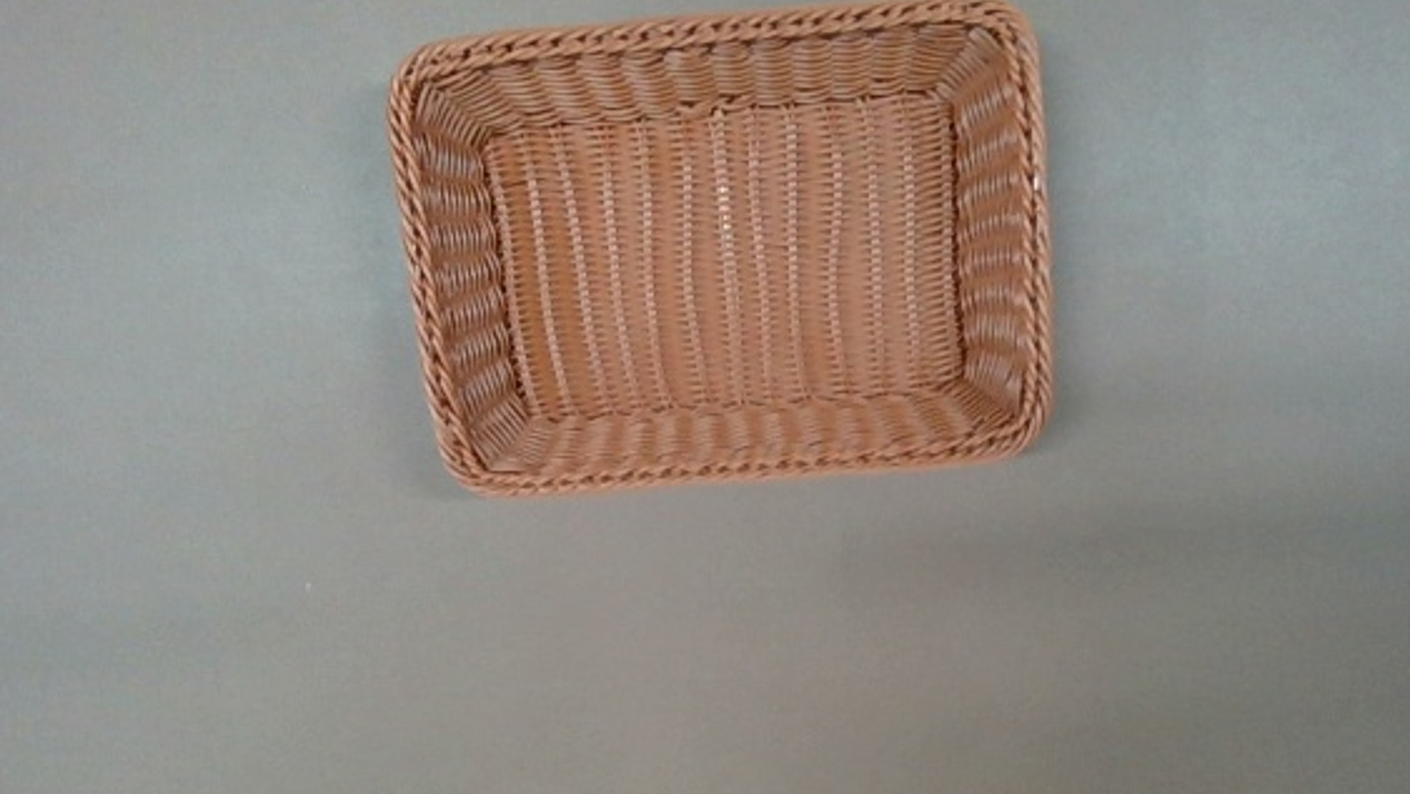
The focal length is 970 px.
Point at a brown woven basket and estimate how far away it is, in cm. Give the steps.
Position in the image: (722, 246)
Opposite edges: (413, 274), (1044, 221)
Size in pixels = √((1044 − 413)² + (274 − 221)²) = 633 px
Actual size ≈ 34.5 cm
Distance from the camera = focal length × actual size ÷ size in pixels = 970 × 34.5 ÷ 633 = 52.9 cm
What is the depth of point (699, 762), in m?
0.649
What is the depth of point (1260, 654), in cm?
62.7
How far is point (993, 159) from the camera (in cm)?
54.1
